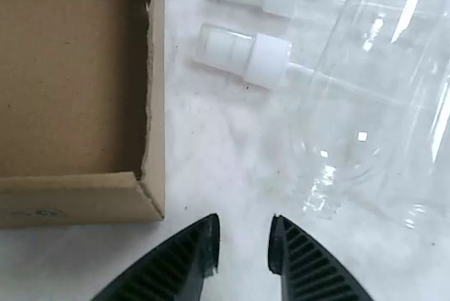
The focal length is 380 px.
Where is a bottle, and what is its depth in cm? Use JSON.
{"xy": [344, 125], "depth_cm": 18.4}
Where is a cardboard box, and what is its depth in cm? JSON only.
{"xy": [63, 130], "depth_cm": 17.4}
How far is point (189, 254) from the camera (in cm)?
11.4
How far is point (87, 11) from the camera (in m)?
0.194
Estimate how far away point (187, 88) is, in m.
0.187
